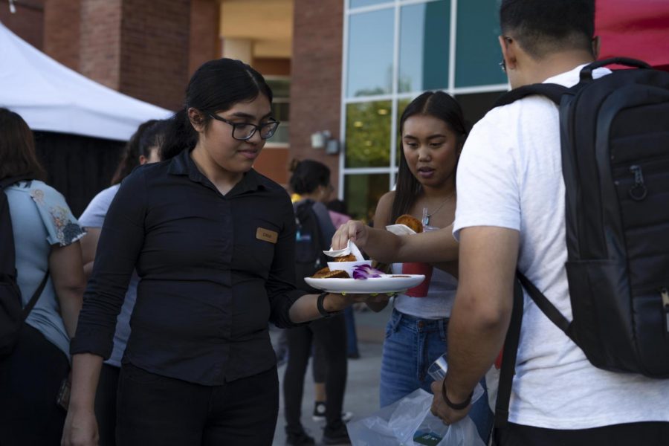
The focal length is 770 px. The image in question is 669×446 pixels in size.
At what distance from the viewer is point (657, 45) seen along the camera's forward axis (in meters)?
3.19

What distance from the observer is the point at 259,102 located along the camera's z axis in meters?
2.50

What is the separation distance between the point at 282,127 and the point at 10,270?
27734 mm

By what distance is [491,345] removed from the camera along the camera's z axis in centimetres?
186

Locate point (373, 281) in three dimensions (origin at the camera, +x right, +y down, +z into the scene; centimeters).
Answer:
(11, 17, 225)

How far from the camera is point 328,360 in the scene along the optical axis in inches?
228

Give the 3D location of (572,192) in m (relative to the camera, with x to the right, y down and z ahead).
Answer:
(0.54, -0.07, 1.75)

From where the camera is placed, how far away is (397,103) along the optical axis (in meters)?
13.6

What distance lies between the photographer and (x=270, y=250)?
260 cm

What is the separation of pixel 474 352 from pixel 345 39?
12.8 m

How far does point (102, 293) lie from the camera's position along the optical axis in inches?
96.0

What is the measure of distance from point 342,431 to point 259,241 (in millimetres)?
3648

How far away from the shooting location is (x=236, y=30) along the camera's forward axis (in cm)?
2534

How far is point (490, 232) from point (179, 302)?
107cm

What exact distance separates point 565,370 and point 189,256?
1.18m

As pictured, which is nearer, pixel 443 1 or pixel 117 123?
pixel 117 123

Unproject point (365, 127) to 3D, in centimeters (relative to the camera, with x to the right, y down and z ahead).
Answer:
(56, -174, 1409)

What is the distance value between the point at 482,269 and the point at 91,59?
1192 centimetres

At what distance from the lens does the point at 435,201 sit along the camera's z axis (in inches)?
122

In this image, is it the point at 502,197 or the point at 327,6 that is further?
the point at 327,6

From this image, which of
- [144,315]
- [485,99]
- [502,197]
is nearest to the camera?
[502,197]

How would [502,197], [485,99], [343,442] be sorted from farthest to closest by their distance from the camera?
1. [485,99]
2. [343,442]
3. [502,197]

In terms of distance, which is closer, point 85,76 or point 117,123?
point 117,123
